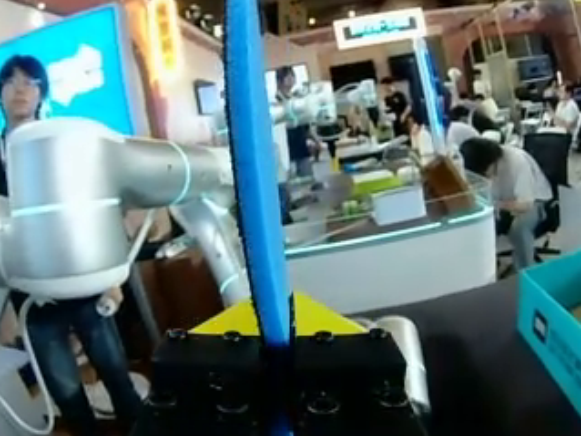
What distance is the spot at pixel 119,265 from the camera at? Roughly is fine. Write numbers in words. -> Three hundred seventy-five millimetres
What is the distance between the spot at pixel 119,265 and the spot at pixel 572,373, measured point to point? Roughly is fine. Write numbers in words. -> Six hundred fifty-seven millimetres
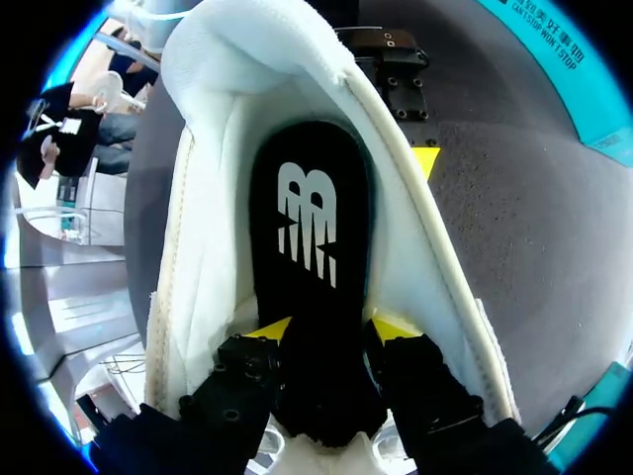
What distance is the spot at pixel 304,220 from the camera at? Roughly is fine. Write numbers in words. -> Ninety-two millimetres
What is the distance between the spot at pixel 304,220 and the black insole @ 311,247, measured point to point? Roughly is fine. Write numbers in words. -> Thirteen millimetres
